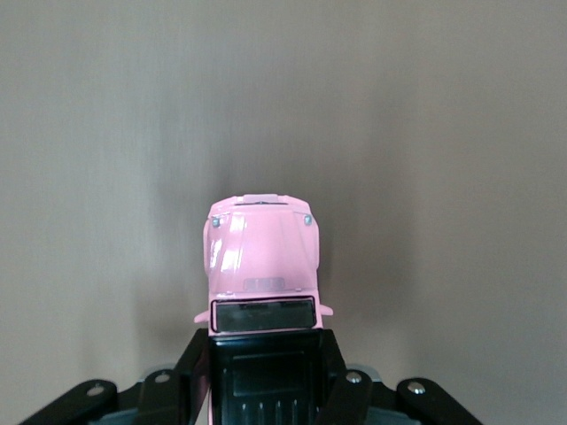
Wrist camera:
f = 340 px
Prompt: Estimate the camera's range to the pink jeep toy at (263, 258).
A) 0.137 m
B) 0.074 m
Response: A)

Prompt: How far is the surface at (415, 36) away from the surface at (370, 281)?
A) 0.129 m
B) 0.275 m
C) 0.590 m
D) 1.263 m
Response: A)

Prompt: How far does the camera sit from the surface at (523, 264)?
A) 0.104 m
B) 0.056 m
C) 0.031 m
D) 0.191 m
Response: D)

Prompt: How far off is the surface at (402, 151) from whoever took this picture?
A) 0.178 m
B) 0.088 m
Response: A)

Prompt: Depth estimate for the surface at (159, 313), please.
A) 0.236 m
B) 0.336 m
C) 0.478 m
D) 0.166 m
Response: D)

